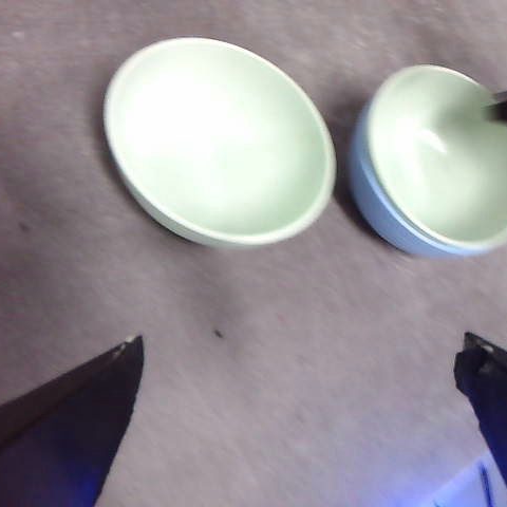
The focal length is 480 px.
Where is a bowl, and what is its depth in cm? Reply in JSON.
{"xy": [221, 145], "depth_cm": 34.6}
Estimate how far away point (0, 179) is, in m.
0.28
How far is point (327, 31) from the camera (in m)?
0.45
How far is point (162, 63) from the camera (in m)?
0.30
